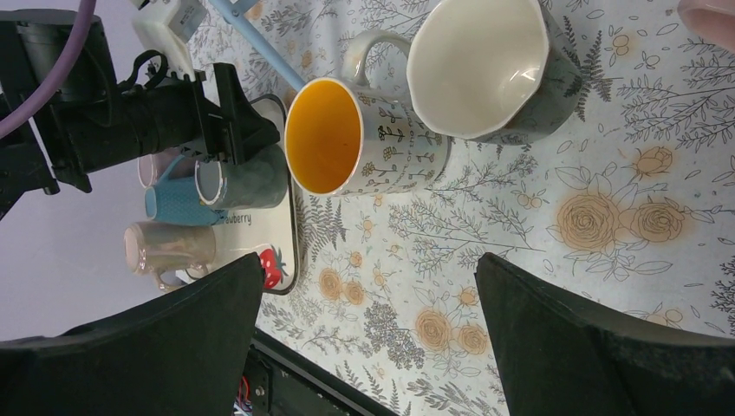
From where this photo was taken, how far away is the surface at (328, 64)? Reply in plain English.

0.434 m from the camera.

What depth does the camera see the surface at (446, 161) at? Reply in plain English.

Around 0.341 m.

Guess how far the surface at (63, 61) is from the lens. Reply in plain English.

Approximately 0.253 m.

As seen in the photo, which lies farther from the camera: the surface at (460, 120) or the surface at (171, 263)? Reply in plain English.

The surface at (171, 263), it's more distant.

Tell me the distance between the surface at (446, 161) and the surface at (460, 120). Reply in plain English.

Just about 0.117 m.

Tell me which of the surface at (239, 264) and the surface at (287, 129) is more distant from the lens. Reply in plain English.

The surface at (287, 129), I'd say.

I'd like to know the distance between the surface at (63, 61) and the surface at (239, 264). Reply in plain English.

About 0.243 m, straight-line.

